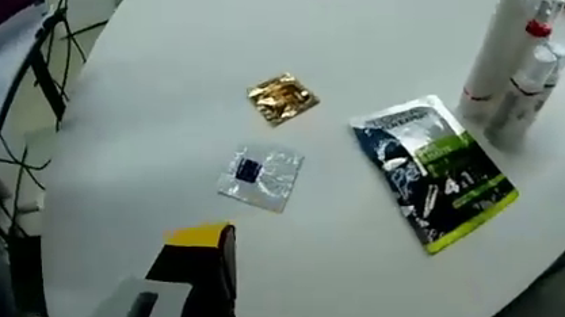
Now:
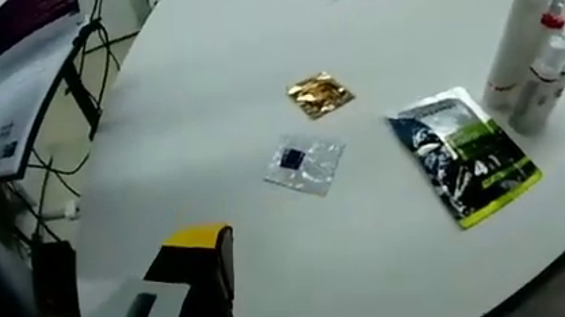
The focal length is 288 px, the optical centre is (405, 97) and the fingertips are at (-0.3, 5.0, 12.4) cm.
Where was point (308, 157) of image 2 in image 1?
[264, 169]
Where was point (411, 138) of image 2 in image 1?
[377, 151]
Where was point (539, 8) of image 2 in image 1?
[525, 15]
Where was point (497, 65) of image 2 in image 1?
[476, 73]
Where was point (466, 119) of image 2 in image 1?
[439, 131]
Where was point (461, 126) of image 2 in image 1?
[433, 139]
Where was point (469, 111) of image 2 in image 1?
[442, 122]
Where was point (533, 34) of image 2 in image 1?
[516, 42]
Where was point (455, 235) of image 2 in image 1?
[421, 259]
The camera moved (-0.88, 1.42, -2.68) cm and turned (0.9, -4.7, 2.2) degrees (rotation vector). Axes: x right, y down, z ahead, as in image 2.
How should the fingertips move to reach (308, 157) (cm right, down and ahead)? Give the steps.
In image 1: (264, 169)
Lens distortion: too large to triangulate
Depth: about 27.3 cm
Right of the camera: about -9.7 cm
Down from the camera: about 6.1 cm
Offset = (right, down, depth) - fingertips = (-9.7, 6.1, 27.3) - (-0.3, 5.0, 12.4) = (-9.4, 1.1, 14.9) cm
Between the fingers? no
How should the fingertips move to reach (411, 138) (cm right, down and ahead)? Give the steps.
In image 1: (377, 151)
Lens distortion: small
With the camera's turn undone = (377, 151) rotated by (-0.9, 4.7, -2.2) degrees = (403, 156)
Parallax in y = 156 - 138 = 18 px
Pixels from centre = 156 - 97 = 59 px
Depth = (focal length * move down - pixels from centre * move ahead) / parallax = (288 * 1.42 - 59 * (-2.68)) / 18 = (408.96 - (-158.12)) / 18 = 567.08 / 18 = 31.5 cm
Right of the camera = (x - centre x) * depth / focal length = (411 - 405) * 31.5 / 288 = 0.7 cm
Down from the camera = (y - centre y) * depth / focal length = (138 - 97) * 31.5 / 288 = 4.5 cm
Offset = (right, down, depth) - fingertips = (0.7, 4.5, 31.5) - (-0.3, 5.0, 12.4) = (1.0, -0.5, 19.1) cm
Between the fingers? no
